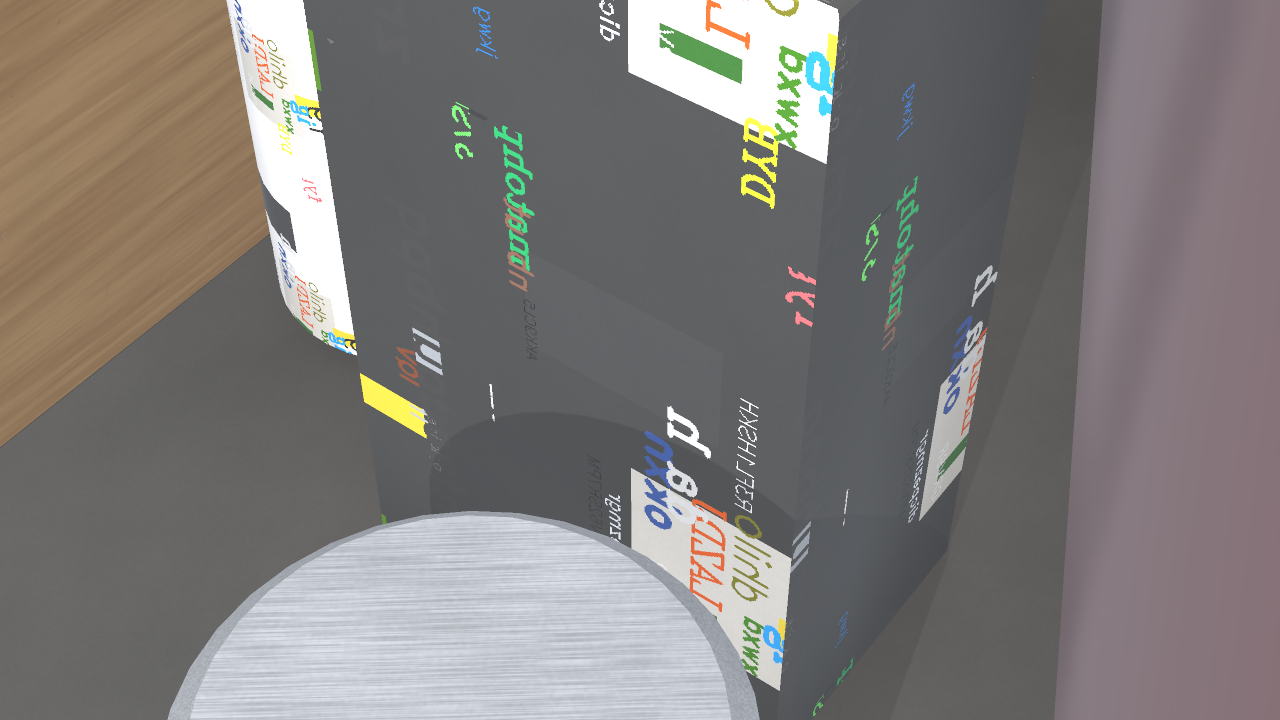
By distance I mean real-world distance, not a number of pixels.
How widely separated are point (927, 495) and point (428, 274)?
0.103 m

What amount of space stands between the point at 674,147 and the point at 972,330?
0.299ft

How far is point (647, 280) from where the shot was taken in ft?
0.968

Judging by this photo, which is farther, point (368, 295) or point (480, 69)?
point (368, 295)

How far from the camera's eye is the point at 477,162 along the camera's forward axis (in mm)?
304

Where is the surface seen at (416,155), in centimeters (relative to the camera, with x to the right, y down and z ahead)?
(-3.5, -3.2, 31.3)

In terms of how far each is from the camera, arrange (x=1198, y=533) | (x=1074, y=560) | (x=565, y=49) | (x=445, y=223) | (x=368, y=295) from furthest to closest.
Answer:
(x=1074, y=560)
(x=368, y=295)
(x=445, y=223)
(x=565, y=49)
(x=1198, y=533)

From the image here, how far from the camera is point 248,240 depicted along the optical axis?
103.5 centimetres

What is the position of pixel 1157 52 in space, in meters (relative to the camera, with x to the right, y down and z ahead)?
(0.093, -0.056, 0.358)

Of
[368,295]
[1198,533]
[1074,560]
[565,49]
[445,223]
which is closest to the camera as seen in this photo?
[1198,533]

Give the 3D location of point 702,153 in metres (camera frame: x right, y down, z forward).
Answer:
(0.009, -0.028, 0.270)

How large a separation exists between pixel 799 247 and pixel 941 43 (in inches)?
1.34

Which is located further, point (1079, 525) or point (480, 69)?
point (1079, 525)

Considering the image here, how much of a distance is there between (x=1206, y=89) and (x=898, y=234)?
0.048m

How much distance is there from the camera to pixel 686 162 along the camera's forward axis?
0.896ft

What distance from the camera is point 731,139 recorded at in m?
0.264

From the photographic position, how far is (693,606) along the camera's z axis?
25.5 cm

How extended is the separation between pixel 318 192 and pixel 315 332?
4.5 cm

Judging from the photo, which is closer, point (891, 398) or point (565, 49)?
point (565, 49)

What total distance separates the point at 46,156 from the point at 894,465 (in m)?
0.636

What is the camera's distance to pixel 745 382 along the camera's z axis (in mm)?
295

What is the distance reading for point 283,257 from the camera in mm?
421

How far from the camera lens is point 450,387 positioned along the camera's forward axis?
0.350m
